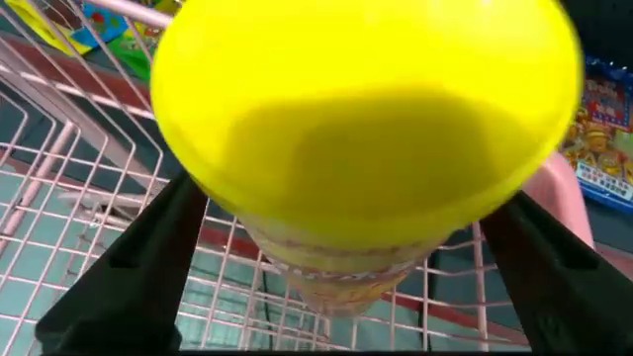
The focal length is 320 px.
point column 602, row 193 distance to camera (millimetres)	389
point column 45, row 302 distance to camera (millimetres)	671
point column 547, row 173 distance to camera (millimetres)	156
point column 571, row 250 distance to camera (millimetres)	82
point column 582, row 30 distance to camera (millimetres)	442
